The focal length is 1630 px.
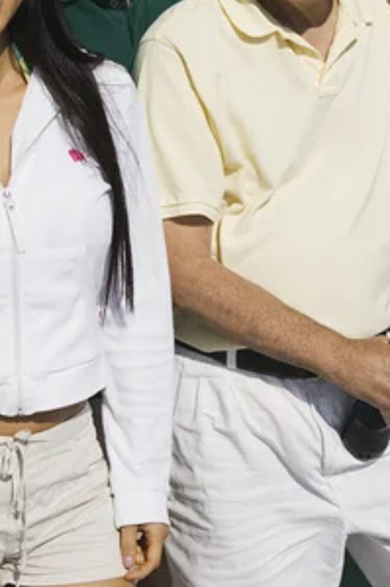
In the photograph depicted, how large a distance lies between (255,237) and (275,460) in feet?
1.33

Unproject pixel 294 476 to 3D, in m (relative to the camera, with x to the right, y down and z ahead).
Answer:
(0.17, 0.32, 2.87)

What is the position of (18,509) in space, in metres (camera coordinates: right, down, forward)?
(-0.26, 0.32, 2.43)

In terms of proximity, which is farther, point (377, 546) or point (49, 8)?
point (377, 546)

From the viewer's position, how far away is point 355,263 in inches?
110

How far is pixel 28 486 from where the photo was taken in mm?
2431

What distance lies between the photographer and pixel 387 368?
2774 mm

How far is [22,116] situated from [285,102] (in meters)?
0.52

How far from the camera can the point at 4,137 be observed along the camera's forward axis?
243cm

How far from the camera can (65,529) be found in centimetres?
249

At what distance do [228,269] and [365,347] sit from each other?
0.27 metres

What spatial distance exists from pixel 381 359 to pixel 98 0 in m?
0.80

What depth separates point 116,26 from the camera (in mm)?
2861

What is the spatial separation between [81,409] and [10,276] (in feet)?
0.92

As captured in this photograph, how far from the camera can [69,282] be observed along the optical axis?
2.41 meters

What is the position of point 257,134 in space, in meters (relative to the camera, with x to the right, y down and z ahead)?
(0.11, -0.27, 2.71)

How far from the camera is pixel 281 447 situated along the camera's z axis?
2840 mm

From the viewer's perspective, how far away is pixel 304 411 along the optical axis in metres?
2.84

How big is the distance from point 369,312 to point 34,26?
0.79 meters
